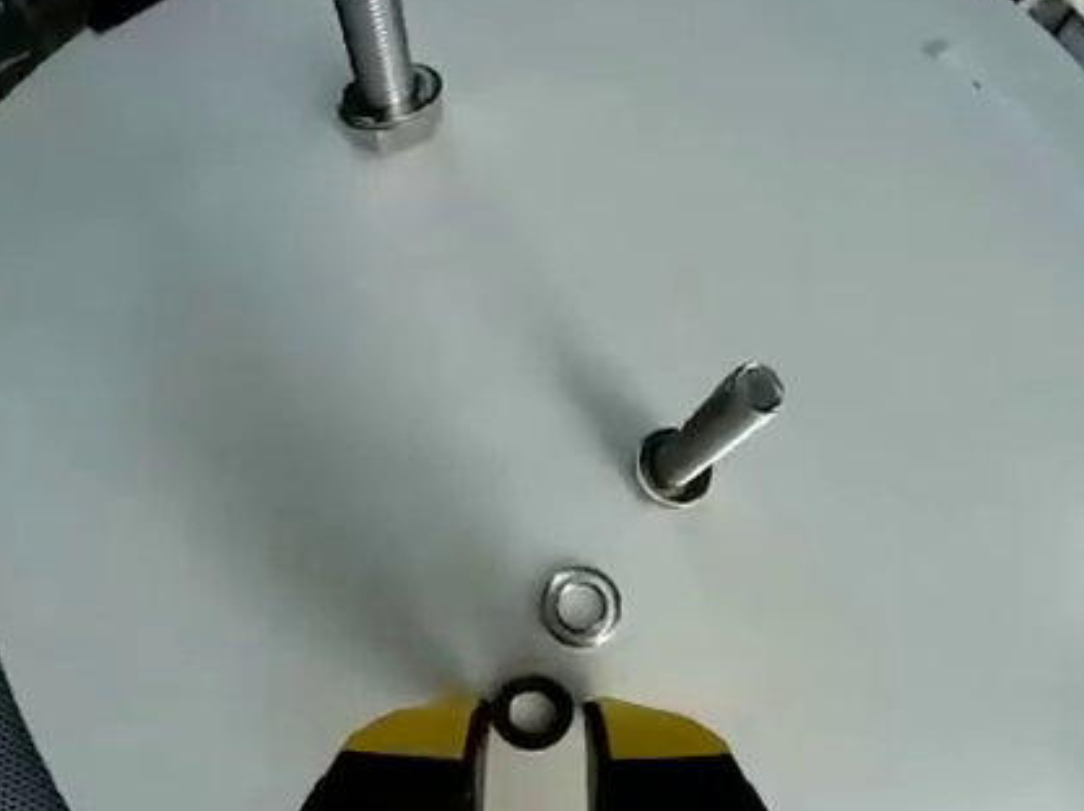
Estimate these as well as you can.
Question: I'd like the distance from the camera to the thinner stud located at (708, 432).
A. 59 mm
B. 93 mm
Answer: B.

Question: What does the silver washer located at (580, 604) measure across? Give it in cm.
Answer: 1.8 cm.

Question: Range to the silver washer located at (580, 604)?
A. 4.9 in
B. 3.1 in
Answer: A.

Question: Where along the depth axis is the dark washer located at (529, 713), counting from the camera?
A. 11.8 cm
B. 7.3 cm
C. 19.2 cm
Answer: A.

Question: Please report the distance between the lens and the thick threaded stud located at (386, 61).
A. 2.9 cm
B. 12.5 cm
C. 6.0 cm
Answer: B.

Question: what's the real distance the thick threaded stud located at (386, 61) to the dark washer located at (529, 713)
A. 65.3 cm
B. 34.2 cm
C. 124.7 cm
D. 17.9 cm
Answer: D.

